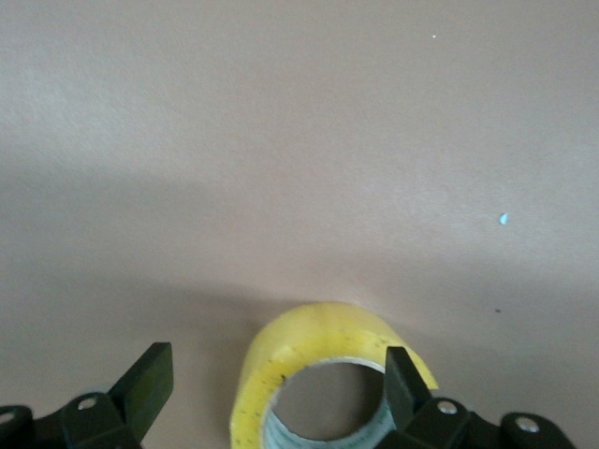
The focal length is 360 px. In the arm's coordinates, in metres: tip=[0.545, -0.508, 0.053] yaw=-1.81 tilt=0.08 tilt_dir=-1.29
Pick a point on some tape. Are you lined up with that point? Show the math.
Tape: pixel (318, 340)
Going straight down, the gripper lands at: (279, 355)
Gap right in the picture ~ 0.019 m
Gap up in the picture ~ 0.008 m
Picture right, in the arm's axes = (cos(yaw), sin(yaw)) = (cos(-1.81), sin(-1.81)) = (-0.237, -0.972)
Picture up, in the arm's axes = (-sin(yaw), cos(yaw)) = (0.972, -0.237)
Move = gap right * picture right + gap up * picture up = 0.019 * (-0.237, -0.972) + 0.008 * (0.972, -0.237) = (0.003, -0.020) m
Goal = tip + move = (0.545, -0.508) + (0.003, -0.020) = (0.548, -0.528) m
Distance to move = sqrt(0.003**2 + (-0.020)**2) = 0.02022 m
Lined up (within 0.02 m)? 0.02022 >= 0.02, so no
